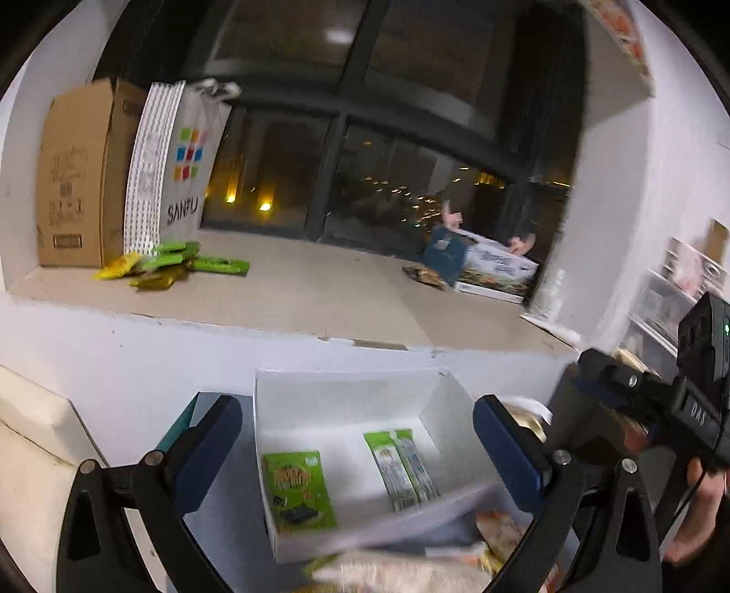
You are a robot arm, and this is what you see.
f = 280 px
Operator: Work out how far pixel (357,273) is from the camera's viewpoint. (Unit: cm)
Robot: 69 cm.
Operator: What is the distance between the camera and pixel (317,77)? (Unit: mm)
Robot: 599 mm.
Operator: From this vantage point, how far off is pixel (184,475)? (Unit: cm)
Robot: 6 cm.
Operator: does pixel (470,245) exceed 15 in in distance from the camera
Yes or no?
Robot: Yes.
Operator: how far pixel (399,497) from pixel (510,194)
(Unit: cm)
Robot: 107 cm.
